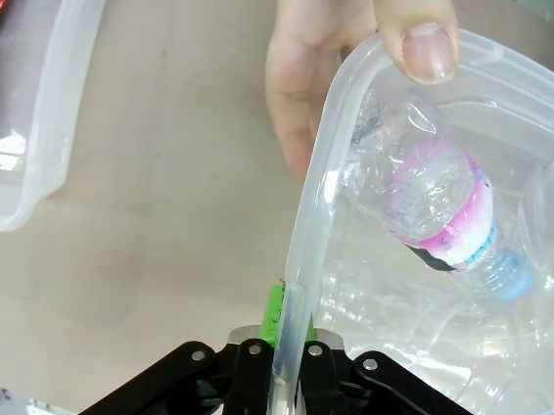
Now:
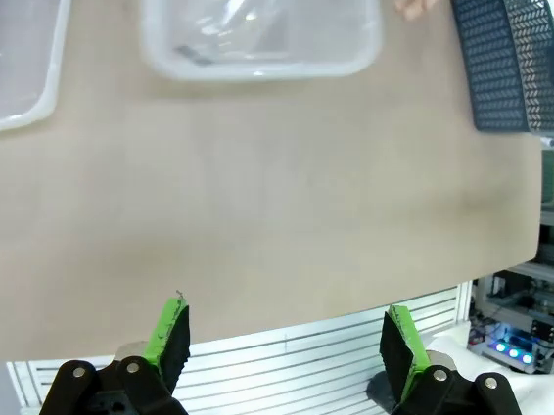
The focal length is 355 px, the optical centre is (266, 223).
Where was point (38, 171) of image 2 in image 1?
[48, 244]
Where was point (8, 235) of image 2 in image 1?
[16, 294]
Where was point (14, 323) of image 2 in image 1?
[18, 367]
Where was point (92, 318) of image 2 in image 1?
[91, 391]
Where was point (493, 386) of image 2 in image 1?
on the gripper
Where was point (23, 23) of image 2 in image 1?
[44, 55]
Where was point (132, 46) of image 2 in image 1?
[169, 114]
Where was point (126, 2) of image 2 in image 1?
[170, 46]
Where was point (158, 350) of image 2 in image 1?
on the gripper
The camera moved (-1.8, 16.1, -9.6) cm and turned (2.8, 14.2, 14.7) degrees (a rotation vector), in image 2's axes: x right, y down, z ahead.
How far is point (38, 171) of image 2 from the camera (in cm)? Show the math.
Match in image 1: (48, 244)
Lens distortion: too large to triangulate
Estimated depth ≈ 35.0 cm
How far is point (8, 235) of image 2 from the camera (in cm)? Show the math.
Match in image 1: (16, 294)
Lens distortion: too large to triangulate
Estimated depth ≈ 34.4 cm
